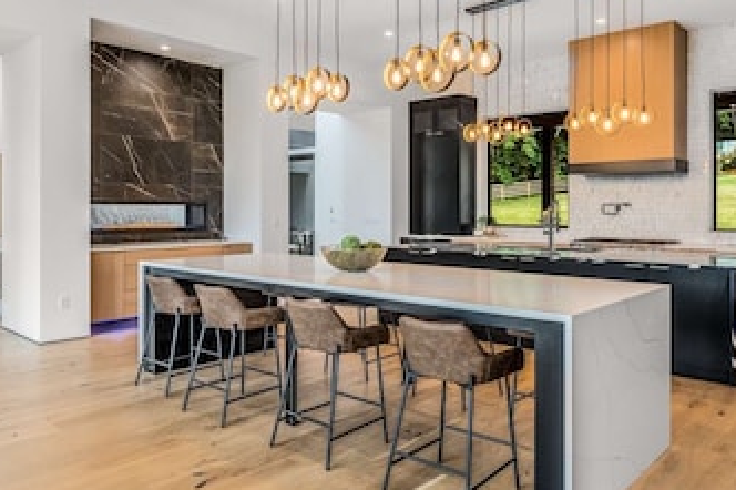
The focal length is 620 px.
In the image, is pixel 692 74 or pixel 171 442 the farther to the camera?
pixel 692 74

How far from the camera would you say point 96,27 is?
5.68 metres

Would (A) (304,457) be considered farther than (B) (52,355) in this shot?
No

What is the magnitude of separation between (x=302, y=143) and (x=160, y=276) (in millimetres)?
8029

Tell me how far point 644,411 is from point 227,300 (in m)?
2.09

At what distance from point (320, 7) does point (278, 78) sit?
4.03ft

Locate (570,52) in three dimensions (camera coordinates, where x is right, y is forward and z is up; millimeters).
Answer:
(2216, 6570, 2100)

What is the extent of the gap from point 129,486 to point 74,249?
3.36 meters

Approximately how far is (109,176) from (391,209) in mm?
3516

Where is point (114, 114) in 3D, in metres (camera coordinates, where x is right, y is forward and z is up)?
(-2.51, 6.31, 1.31)

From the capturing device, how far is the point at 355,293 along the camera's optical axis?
275 cm

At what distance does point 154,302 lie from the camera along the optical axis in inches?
164

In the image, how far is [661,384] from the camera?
2.80 metres

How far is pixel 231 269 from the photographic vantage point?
3709 mm

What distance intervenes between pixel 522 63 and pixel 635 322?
19.0 feet

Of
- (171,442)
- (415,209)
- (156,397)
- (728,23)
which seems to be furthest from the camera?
(415,209)

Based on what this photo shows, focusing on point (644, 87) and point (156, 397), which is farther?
point (644, 87)

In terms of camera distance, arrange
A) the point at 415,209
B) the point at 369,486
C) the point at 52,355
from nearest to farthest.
the point at 369,486, the point at 52,355, the point at 415,209

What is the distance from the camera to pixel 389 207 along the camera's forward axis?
8.33 meters

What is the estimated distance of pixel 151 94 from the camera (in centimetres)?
659

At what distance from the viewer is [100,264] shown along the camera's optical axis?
5.91 metres

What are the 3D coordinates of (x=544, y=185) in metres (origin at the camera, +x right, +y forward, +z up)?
(2.22, 7.63, 0.75)

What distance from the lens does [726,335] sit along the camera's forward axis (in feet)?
12.8
